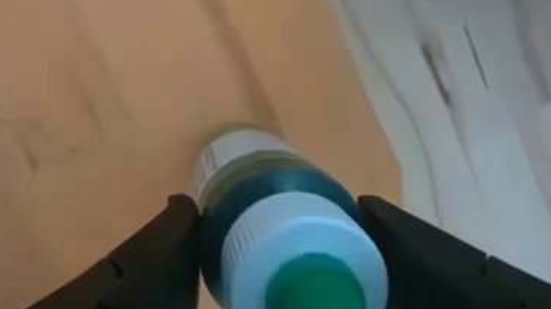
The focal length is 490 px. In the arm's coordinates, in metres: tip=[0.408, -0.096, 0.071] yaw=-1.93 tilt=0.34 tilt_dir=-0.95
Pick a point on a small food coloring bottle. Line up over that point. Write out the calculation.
Small food coloring bottle: pixel (262, 209)
Where the gripper would land: (279, 212)
Error right in the picture ≈ -0.010 m
Error up in the picture ≈ 0.006 m
Picture right, in the arm's axes = (cos(yaw), sin(yaw)) = (cos(-1.93), sin(-1.93)) = (-0.352, -0.936)
Picture up, in the arm's axes = (-sin(yaw), cos(yaw)) = (0.936, -0.352)
Move = error right × picture right + error up × picture up = -0.010 × (-0.352, -0.936) + 0.006 × (0.936, -0.352) = (0.009, 0.007) m
Goal = tip + move = (0.408, -0.096) + (0.009, 0.007) = (0.417, -0.089) m
Length of the move = √(0.009² + 0.007²) = 0.011 m
Lined up already (within 0.02 m)? 0.011 < 0.02, so yes
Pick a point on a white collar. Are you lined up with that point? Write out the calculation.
White collar: pixel (268, 250)
Where the gripper would land: (279, 212)
Error right in the picture ≈ -0.010 m
Error up in the picture ≈ 0.002 m
Picture right, in the arm's axes = (cos(yaw), sin(yaw)) = (cos(-1.93), sin(-1.93)) = (-0.352, -0.936)
Picture up, in the arm's axes = (-sin(yaw), cos(yaw)) = (0.936, -0.352)
Move = error right × picture right + error up × picture up = -0.010 × (-0.352, -0.936) + 0.002 × (0.936, -0.352) = (0.005, 0.009) m
Goal = tip + move = (0.408, -0.096) + (0.005, 0.009) = (0.413, -0.087) m
Length of the move = √(0.005² + 0.009²) = 0.010 m
Lined up (within 0.02 m)? 0.010 < 0.02, so yes
